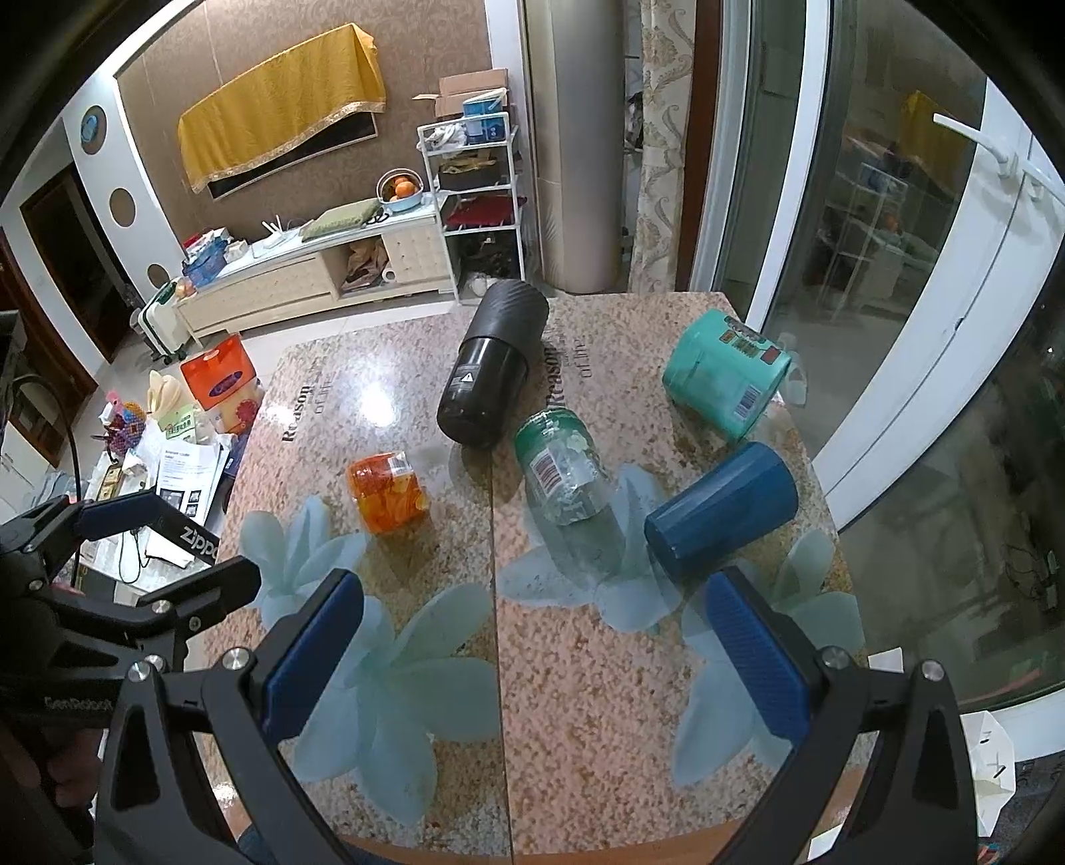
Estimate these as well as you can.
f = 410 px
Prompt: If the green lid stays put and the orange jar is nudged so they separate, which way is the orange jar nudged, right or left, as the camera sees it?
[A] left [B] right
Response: A

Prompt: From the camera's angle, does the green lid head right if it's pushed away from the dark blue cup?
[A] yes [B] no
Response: B

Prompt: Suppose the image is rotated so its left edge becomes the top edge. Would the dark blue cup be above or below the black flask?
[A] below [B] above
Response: A

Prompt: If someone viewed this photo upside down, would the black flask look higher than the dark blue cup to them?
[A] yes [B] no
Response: B

